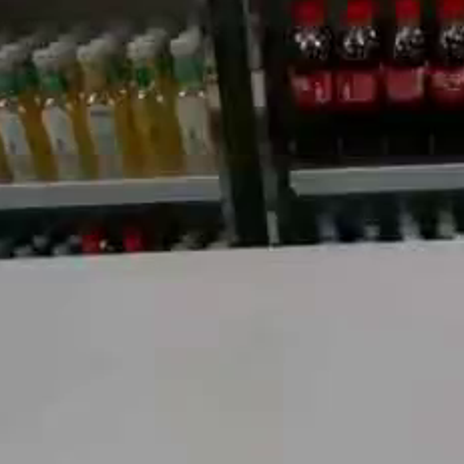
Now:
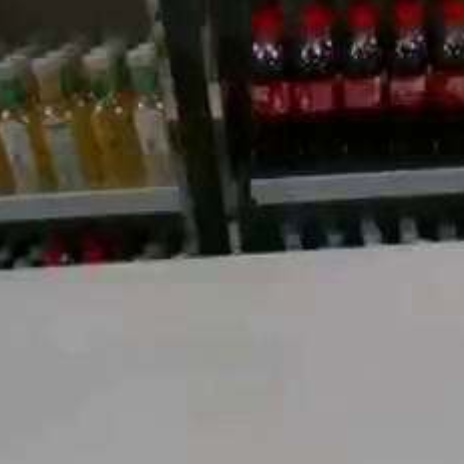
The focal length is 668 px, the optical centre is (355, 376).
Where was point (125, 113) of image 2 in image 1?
[166, 102]
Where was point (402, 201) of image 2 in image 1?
[440, 195]
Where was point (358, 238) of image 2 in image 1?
[394, 230]
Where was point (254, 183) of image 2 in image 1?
[293, 174]
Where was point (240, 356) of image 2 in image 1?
[287, 349]
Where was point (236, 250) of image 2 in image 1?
[273, 240]
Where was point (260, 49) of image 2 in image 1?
[302, 38]
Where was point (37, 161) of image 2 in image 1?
[79, 148]
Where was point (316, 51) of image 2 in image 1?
[359, 41]
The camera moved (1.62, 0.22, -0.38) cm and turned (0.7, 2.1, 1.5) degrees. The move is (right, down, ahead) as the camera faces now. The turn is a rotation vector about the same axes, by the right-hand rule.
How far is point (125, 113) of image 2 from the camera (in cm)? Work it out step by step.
Same point in image 1: (166, 102)
Lens distortion: small
Without the rotation = (166, 102) rotated by (-0.7, -2.1, -1.5) degrees = (133, 114)
Shift in x = 133 - 125 = 8 px, too small to triangulate
Depth by eye ≈ 104.3 cm
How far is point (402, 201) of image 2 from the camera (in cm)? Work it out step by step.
Same point in image 1: (440, 195)
Lens distortion: small
Without the rotation = (440, 195) rotated by (-0.7, -2.1, -1.5) degrees = (410, 203)
Shift in x = 410 - 402 = 8 px, too small to triangulate
Depth by eye ≈ 126.6 cm
